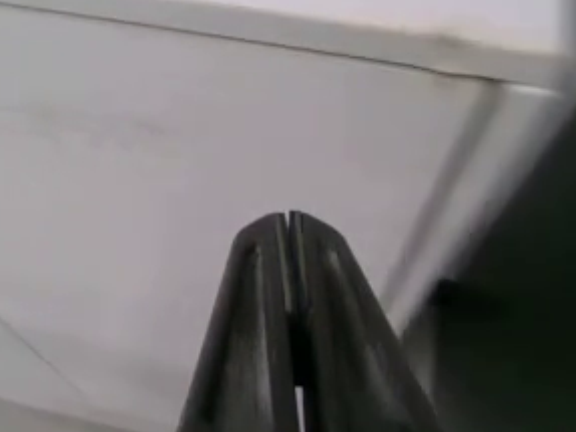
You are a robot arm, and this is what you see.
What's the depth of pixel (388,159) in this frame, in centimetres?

Approximately 24.0 centimetres.

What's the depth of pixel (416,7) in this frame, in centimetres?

Approximately 19.4 centimetres.

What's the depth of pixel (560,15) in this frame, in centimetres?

Approximately 19.7 centimetres.

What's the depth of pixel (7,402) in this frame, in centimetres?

Approximately 100.2 centimetres.

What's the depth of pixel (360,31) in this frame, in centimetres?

Approximately 19.2 centimetres.

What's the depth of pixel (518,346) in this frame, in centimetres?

Approximately 63.3 centimetres.

